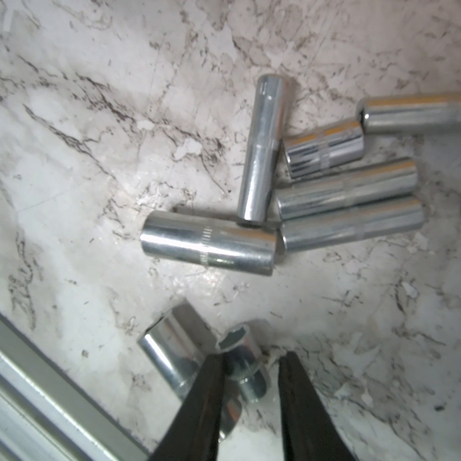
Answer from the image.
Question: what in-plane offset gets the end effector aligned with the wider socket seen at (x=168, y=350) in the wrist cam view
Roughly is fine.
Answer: Approximately 34 millimeters to the left and 1 millimeter up.

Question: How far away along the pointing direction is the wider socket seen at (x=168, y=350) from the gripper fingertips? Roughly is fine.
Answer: That'd be 8 millimeters.

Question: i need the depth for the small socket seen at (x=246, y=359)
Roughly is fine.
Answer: 96 millimeters or so.

